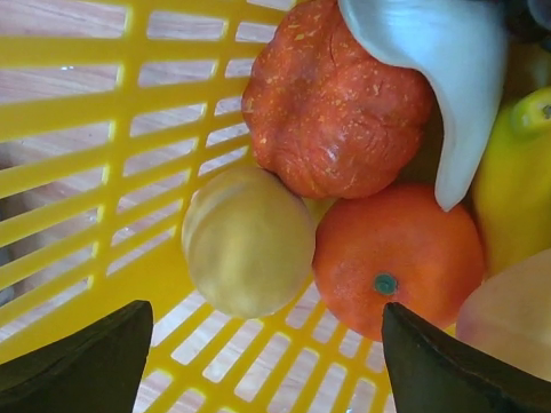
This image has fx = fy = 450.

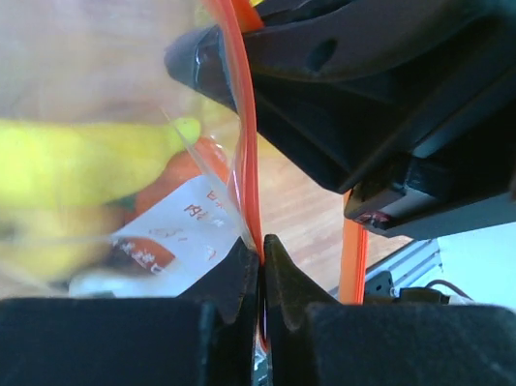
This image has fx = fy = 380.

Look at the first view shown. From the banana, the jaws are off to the left as seen in the photo.
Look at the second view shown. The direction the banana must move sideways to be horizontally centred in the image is right.
